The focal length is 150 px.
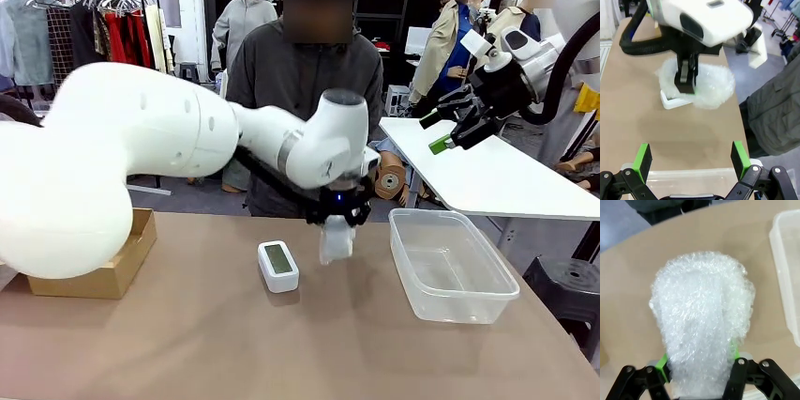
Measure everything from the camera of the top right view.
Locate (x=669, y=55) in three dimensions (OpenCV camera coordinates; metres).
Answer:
(-0.144, -0.211, 0.694)

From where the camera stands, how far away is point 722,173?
0.413 m

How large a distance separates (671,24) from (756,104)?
659 millimetres

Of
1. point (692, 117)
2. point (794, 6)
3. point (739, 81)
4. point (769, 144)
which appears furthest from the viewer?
point (794, 6)

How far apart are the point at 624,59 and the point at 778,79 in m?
0.705

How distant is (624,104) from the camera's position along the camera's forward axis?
1.738ft

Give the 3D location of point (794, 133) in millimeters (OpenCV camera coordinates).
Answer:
(385, 131, 523)

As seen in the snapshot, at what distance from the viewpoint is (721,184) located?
46.9cm

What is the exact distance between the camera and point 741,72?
202.9 cm

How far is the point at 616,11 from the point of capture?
5.471ft

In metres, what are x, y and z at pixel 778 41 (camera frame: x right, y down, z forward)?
(1.702, -1.242, 2.793)

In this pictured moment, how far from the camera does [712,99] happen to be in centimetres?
30.1

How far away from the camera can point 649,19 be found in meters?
0.810

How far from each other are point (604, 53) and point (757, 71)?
1.987 metres

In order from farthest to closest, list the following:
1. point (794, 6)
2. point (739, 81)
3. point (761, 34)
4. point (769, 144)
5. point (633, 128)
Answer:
point (794, 6)
point (739, 81)
point (769, 144)
point (633, 128)
point (761, 34)

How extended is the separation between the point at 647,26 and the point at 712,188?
2.850 ft

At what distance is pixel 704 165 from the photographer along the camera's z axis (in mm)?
494

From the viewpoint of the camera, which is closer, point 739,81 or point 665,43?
point 665,43

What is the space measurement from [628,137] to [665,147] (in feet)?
0.447

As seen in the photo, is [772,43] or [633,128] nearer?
[633,128]

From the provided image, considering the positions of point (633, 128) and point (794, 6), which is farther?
point (794, 6)

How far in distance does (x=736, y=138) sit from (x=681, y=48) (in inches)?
18.78

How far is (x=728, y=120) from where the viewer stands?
60.2 centimetres
